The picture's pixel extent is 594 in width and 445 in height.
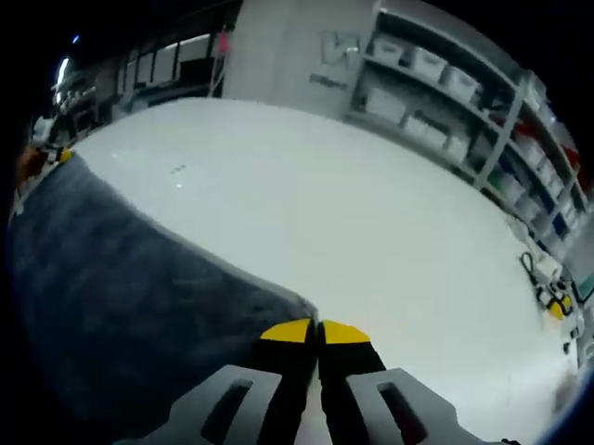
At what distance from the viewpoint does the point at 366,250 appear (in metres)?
0.19

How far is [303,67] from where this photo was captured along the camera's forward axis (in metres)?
1.71

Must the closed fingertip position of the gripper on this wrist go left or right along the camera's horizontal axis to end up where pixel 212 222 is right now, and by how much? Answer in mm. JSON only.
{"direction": "left", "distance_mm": 102}

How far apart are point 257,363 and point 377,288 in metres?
0.12

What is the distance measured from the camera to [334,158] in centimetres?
34.1

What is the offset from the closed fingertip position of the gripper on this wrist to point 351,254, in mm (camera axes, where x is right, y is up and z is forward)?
(28, 34, 52)

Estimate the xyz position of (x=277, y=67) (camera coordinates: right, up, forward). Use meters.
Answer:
(-0.378, 1.955, 1.710)

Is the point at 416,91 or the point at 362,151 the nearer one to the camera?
the point at 362,151

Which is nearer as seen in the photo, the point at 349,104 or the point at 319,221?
the point at 319,221

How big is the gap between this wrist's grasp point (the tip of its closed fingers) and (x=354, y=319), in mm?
25

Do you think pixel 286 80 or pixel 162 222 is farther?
pixel 286 80

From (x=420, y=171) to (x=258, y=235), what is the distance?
0.48 meters

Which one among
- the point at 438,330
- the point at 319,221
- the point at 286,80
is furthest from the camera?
the point at 286,80

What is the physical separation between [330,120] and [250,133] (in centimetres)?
38.2

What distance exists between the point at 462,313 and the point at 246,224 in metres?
0.24

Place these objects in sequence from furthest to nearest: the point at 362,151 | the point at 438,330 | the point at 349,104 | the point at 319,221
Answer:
the point at 349,104, the point at 362,151, the point at 319,221, the point at 438,330

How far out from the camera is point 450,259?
212 millimetres

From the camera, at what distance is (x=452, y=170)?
1886 millimetres

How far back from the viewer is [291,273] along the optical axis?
0.15m

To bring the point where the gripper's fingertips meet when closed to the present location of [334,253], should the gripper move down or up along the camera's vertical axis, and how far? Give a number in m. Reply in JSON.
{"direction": "up", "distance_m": 0.035}

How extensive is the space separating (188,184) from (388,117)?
77.69 inches

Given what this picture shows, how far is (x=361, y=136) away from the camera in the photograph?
542 mm

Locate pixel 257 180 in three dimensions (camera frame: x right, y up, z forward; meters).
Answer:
(-0.064, 0.064, 0.235)

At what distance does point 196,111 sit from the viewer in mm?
473

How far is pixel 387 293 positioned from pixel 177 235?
0.621 ft

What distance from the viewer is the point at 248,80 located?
1813 millimetres

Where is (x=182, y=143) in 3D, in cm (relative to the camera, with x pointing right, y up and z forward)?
(-23.4, 16.4, 28.3)
